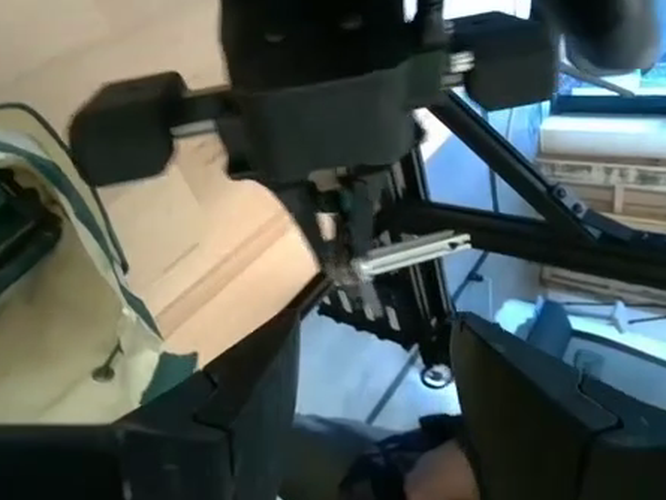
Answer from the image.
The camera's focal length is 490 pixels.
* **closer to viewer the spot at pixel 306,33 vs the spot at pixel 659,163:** the spot at pixel 306,33
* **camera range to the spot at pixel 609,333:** 262.0 centimeters
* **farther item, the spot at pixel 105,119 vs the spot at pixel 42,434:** the spot at pixel 105,119
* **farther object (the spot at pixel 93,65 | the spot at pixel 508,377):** the spot at pixel 93,65
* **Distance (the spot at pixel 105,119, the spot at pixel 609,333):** 295.5 centimeters
